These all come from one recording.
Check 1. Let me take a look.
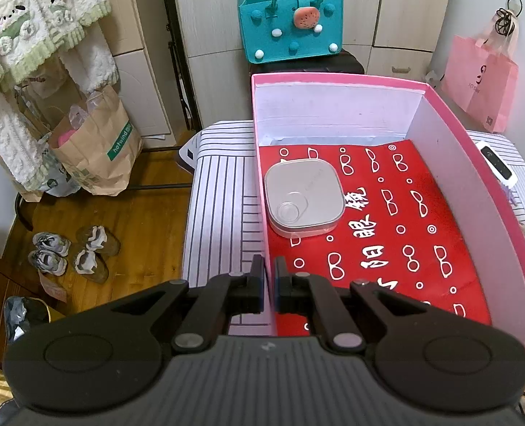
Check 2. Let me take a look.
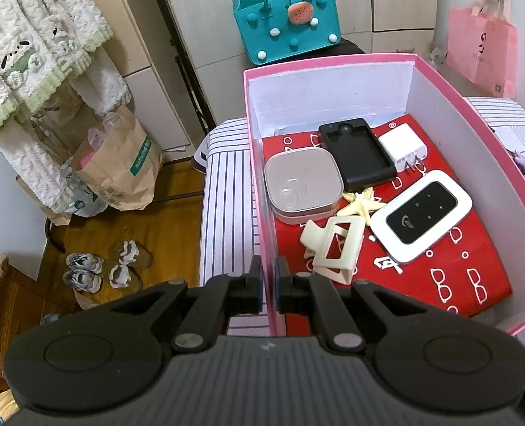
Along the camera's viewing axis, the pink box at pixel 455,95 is 19.5 cm out.
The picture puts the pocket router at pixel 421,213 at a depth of 22.2 cm.
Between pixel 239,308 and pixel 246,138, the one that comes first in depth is pixel 239,308.
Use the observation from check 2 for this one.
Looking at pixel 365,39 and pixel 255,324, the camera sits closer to pixel 255,324.
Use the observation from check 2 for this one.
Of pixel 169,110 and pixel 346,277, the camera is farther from pixel 169,110.
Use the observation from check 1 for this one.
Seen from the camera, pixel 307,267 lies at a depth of 24.1 cm.
